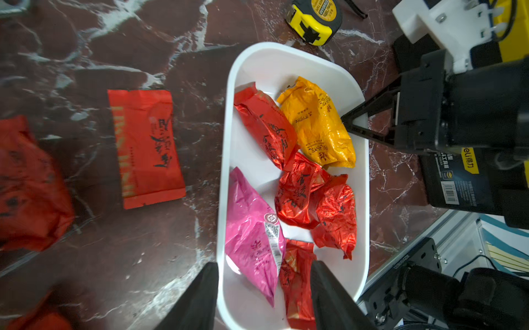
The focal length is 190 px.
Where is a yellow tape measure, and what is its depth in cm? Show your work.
Position in the image: (315, 20)
Endpoints: (287, 22), (341, 22)
Span in the image = 341 - 287 = 54 px
Actual span: about 7.7 cm
Depth = focal length * actual span / span in the image = 190 * 7.7 / 54 = 27.1 cm
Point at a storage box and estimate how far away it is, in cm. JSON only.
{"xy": [286, 53], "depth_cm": 18.3}
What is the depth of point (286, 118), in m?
0.217
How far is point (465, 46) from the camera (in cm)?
14.8
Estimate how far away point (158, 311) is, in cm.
18.5
